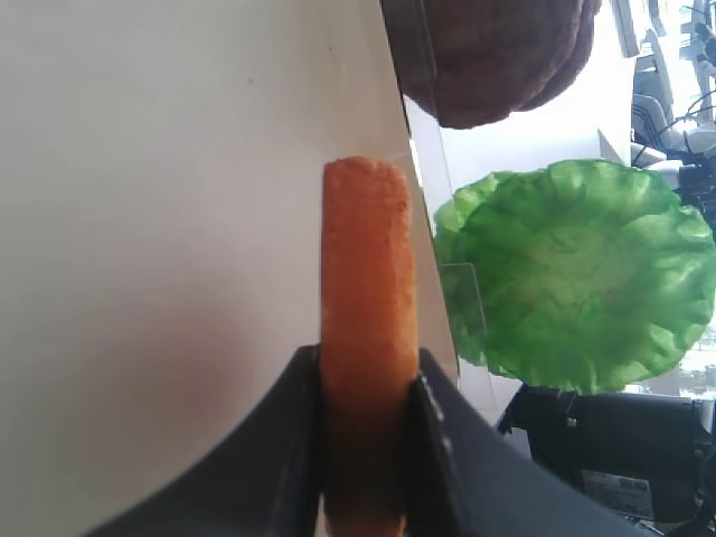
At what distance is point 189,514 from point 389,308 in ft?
0.145

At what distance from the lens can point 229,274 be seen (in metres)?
0.178

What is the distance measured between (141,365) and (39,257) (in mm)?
40

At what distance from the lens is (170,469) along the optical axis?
15.9 centimetres

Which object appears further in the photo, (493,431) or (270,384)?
(270,384)

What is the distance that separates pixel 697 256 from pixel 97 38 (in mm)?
243

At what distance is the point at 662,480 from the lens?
1.334 ft

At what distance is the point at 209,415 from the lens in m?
0.170

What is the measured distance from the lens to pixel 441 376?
0.102 m

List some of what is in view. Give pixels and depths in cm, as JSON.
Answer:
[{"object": "tray floor", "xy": [168, 225], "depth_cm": 16.1}]

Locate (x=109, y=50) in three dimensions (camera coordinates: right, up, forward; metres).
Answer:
(-0.067, 0.052, 0.149)

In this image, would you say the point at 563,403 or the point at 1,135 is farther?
the point at 563,403

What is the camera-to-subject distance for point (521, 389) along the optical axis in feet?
1.476

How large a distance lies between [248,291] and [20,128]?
0.081 metres

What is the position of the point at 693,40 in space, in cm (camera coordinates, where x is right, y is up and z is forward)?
(103.5, 62.8, 171.2)

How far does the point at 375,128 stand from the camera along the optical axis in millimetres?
232

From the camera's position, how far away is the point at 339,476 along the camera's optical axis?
0.095 m

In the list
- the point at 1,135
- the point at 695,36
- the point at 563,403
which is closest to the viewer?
the point at 1,135
